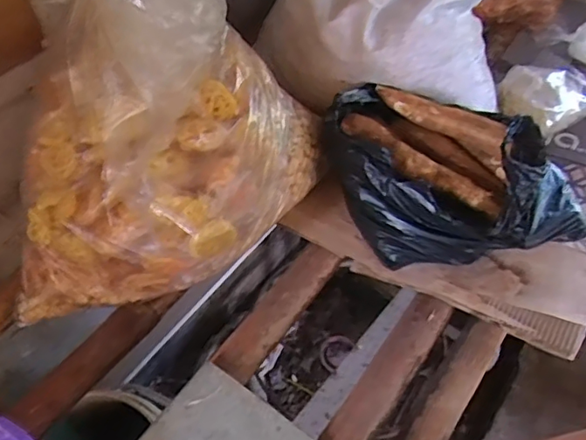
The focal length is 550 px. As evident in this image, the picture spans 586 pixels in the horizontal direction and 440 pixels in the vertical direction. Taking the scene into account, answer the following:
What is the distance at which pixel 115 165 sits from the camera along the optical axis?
0.582m

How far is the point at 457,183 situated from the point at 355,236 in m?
0.158

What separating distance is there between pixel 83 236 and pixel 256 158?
214 mm

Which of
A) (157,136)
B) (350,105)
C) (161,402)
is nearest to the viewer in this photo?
(157,136)

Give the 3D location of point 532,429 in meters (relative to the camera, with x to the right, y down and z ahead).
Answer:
(0.633, 0.552, 1.487)

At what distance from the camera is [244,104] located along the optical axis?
63.9 centimetres

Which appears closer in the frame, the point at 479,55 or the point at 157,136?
the point at 157,136

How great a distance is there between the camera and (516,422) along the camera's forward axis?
4.911 ft

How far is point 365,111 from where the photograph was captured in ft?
2.464

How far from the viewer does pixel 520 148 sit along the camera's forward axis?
71.1cm

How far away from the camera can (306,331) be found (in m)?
1.706

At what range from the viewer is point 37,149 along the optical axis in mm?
645

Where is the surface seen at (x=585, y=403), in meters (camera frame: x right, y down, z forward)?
(0.830, 0.520, 1.596)

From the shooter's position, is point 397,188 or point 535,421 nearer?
point 397,188

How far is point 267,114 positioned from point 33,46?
0.339m

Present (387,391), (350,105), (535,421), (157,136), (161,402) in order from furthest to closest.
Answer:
(535,421) > (161,402) > (350,105) > (387,391) > (157,136)

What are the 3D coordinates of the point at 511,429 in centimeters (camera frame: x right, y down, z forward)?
(58.0, 55.7, 149.3)

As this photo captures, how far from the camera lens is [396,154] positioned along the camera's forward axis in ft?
2.378

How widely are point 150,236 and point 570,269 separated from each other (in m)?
0.533

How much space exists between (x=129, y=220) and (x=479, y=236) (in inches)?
16.31

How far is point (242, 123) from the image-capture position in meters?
0.602

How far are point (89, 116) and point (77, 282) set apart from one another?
0.697ft

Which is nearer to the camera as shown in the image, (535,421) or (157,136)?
(157,136)
